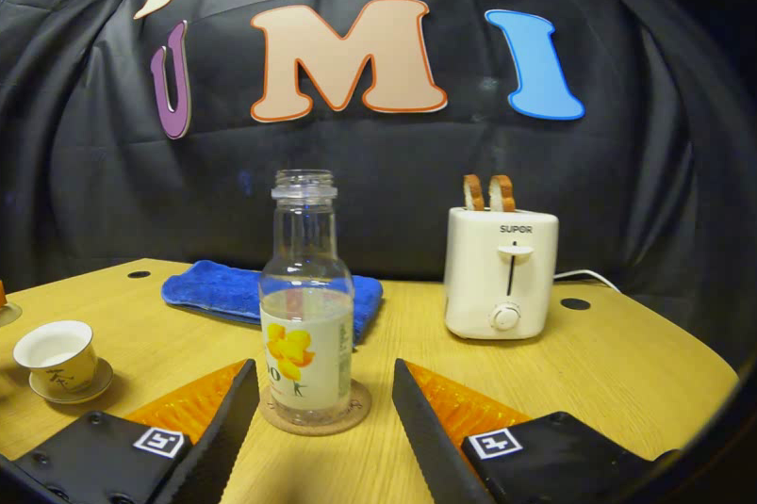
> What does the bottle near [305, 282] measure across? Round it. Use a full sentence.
From the image, the width of the bottle near [305, 282] is estimated at 5 cm.
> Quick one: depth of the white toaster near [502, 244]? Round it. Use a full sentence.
From where the picture was taken, the white toaster near [502, 244] is about 27 cm away.
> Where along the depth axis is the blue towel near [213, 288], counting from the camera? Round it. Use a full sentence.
The depth of the blue towel near [213, 288] is 40 cm.
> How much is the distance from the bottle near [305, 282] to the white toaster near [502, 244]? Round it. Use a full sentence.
The white toaster near [502, 244] lies at a distance from the bottle near [305, 282] of about 22 cm.
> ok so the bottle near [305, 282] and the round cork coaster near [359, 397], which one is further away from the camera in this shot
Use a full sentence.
Of the pair the bottle near [305, 282] and the round cork coaster near [359, 397], the one farther out is the round cork coaster.
